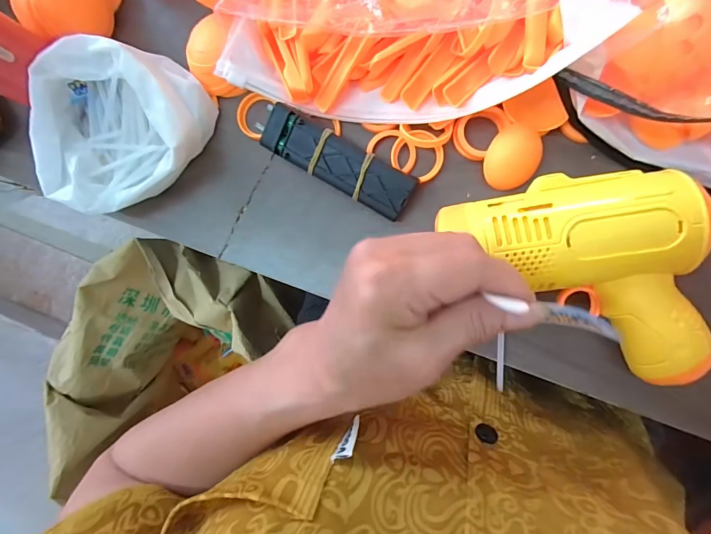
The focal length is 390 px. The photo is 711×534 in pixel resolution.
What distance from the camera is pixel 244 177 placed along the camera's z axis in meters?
0.29

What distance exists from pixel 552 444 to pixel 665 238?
5.07 inches

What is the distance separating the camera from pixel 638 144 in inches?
9.57

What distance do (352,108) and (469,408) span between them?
21.7 centimetres

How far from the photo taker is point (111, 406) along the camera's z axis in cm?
60.0

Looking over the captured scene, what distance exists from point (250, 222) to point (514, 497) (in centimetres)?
23.5

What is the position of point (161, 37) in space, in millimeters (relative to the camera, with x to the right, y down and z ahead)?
(-158, -187, 319)

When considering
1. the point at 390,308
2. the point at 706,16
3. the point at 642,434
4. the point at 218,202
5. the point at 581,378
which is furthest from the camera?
the point at 642,434

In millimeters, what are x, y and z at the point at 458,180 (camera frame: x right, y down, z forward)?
(71, -60, 268)

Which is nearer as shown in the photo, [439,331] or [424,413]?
[439,331]

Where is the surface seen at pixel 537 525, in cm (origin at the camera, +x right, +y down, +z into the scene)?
(7.7, 10.9, 16.5)

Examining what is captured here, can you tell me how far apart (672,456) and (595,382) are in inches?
17.13

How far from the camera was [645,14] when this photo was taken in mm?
195

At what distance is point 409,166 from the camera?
270 millimetres

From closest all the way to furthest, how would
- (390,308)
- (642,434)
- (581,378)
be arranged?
(390,308)
(581,378)
(642,434)

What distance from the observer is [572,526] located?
0.16 m

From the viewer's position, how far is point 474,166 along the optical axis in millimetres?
265

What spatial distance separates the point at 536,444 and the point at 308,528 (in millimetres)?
141

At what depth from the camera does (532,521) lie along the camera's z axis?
0.17 metres

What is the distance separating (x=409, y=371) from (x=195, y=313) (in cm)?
37.5

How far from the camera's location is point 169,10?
33.4 centimetres

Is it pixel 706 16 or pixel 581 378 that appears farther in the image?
pixel 581 378

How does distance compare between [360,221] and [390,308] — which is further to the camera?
[360,221]
